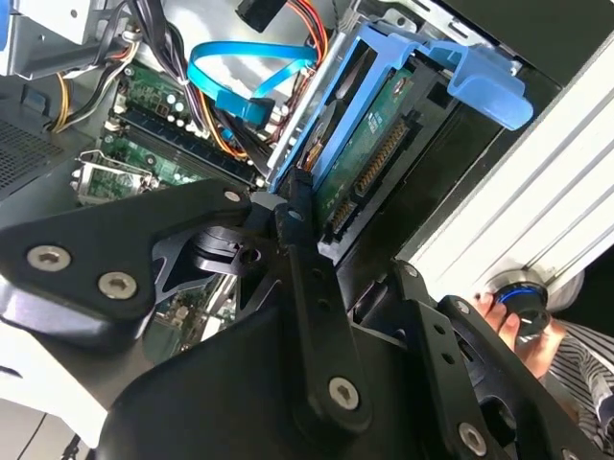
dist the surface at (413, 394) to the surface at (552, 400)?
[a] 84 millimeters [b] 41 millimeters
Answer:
[b] 41 millimeters
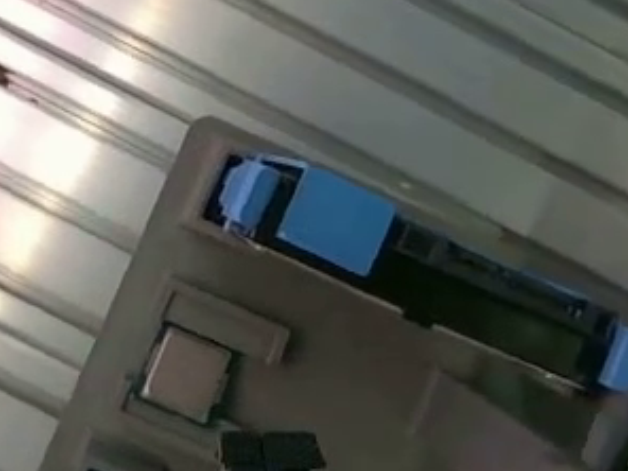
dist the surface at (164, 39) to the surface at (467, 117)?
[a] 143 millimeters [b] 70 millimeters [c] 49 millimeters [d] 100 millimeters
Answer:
[a] 143 millimeters
